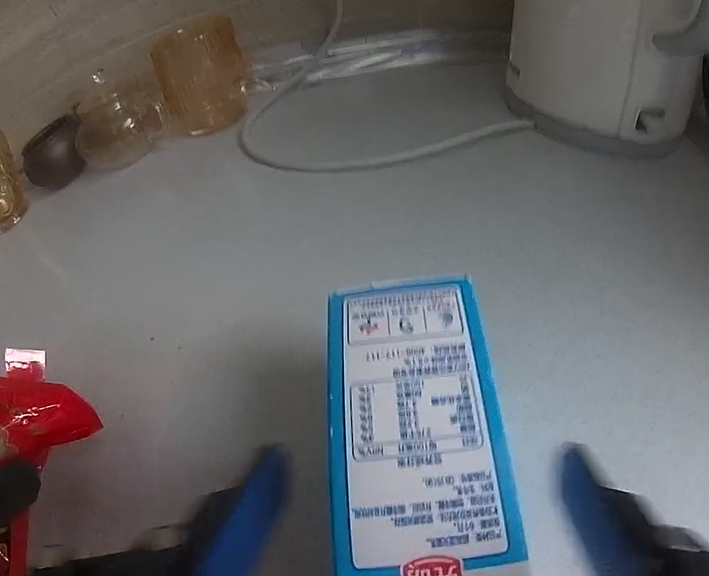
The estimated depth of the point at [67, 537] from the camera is 14.7 centimeters.
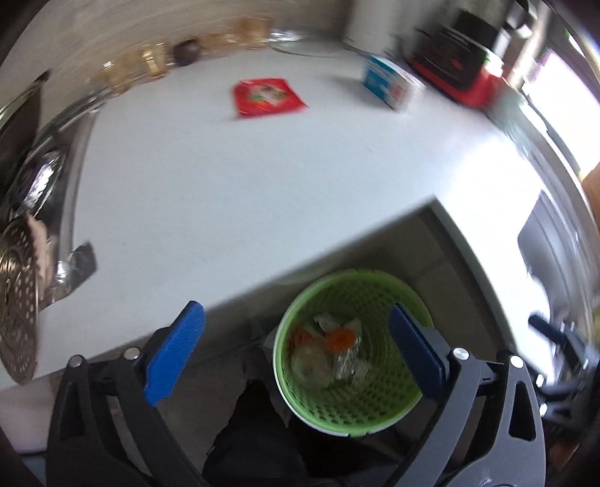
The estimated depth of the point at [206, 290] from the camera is 17.4 centimeters.
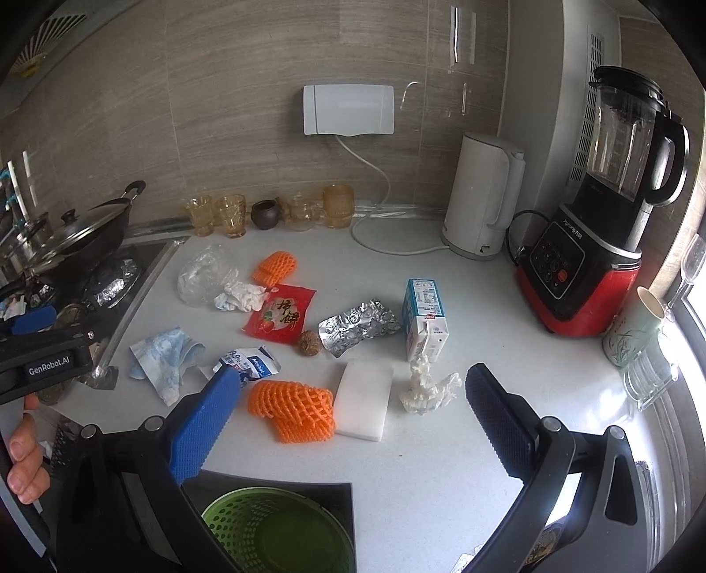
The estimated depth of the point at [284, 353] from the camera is 36.8 centimeters.
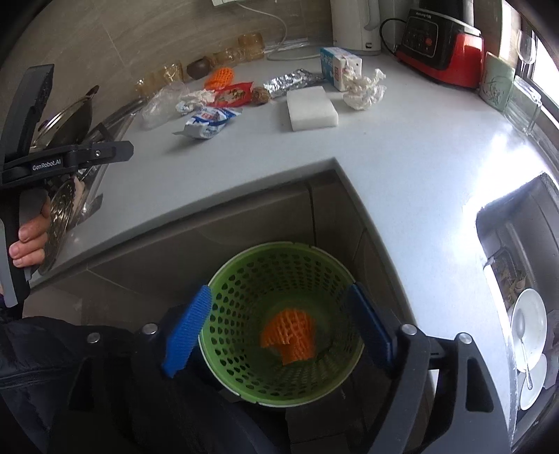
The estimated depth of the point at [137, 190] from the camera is 27.3 centimeters.
